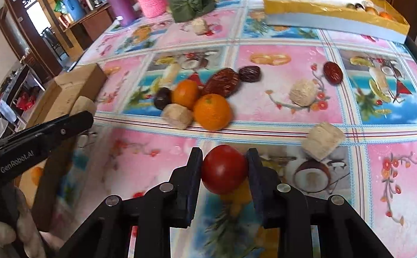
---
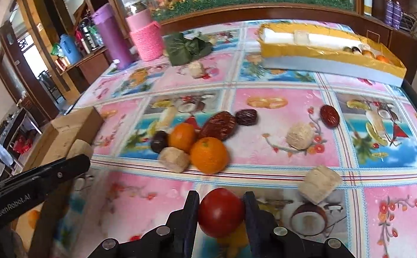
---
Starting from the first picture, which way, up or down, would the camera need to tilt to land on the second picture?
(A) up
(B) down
A
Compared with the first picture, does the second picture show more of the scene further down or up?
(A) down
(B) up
B
